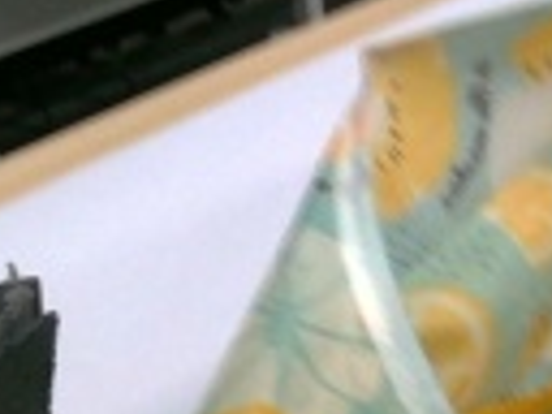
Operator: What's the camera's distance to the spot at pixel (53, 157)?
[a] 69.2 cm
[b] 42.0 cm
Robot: b
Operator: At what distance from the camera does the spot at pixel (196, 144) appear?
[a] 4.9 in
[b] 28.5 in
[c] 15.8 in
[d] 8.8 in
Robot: c
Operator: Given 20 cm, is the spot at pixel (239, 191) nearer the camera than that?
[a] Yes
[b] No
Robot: b
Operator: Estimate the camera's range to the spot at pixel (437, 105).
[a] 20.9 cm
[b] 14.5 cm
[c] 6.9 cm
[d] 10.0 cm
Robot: a
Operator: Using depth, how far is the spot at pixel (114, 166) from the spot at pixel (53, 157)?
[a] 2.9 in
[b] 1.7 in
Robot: b
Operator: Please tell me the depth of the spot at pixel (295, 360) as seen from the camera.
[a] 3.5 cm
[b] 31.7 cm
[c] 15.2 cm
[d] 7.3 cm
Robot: c
